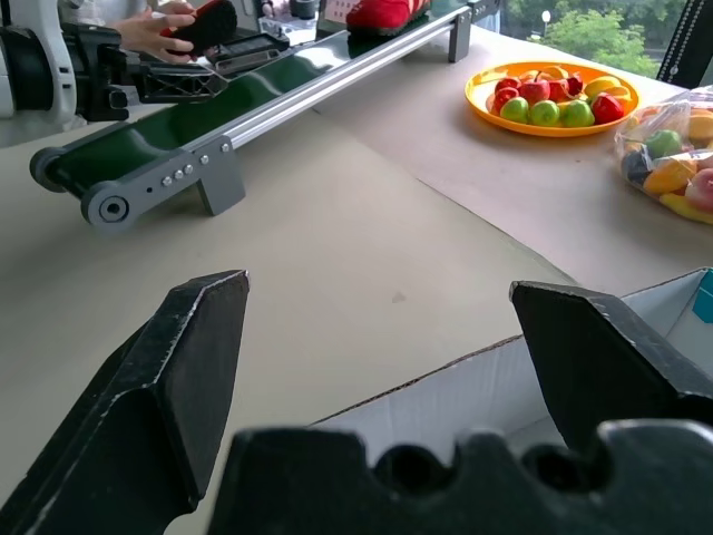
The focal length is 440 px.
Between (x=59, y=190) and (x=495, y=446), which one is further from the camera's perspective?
(x=59, y=190)

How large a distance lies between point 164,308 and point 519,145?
47.4 cm

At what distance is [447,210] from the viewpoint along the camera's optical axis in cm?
39.5

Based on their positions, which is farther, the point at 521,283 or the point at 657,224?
the point at 657,224

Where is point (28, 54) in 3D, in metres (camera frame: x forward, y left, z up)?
(0.279, 0.208, 0.136)

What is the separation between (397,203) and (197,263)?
0.598ft

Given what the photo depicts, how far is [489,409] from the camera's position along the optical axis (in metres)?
0.216

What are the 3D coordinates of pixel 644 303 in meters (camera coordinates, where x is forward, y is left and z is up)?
(0.210, -0.140, -0.018)

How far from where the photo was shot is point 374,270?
1.118ft

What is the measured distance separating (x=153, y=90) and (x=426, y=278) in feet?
0.915

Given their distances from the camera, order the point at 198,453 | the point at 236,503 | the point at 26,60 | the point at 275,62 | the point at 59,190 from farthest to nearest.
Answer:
1. the point at 275,62
2. the point at 59,190
3. the point at 26,60
4. the point at 198,453
5. the point at 236,503

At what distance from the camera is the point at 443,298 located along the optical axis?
0.318 m

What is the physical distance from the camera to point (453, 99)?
22.08 inches

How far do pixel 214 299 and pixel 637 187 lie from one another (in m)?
0.428

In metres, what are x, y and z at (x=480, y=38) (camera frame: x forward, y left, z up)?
(0.707, -0.206, 0.369)

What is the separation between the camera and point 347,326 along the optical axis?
0.989 ft

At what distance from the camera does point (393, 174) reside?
445 mm

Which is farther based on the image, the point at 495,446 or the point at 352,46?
the point at 352,46

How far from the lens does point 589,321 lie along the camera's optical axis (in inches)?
2.89

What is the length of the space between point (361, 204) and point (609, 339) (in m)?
0.346

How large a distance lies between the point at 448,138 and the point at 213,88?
0.254m

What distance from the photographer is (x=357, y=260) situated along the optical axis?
1.145ft

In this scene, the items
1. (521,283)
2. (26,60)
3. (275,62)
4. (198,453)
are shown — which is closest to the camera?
(198,453)
